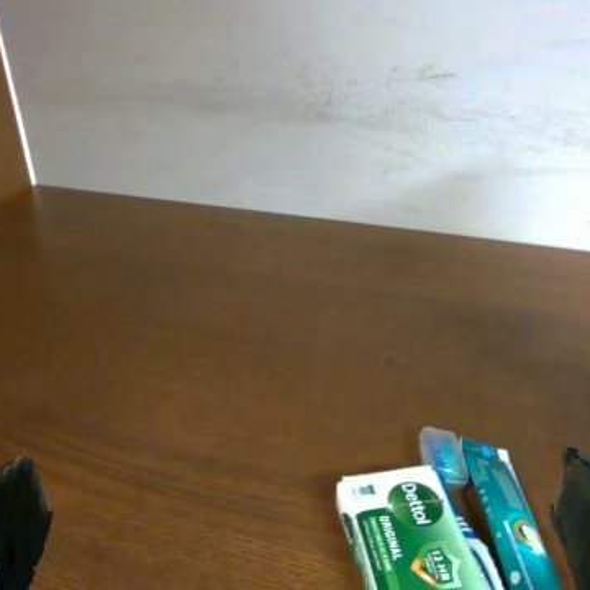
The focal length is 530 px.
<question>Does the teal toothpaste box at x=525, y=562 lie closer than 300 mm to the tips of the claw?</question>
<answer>Yes</answer>
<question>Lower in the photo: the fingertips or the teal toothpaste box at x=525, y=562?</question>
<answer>The teal toothpaste box at x=525, y=562</answer>
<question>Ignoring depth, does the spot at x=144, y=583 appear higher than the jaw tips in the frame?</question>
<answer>No</answer>
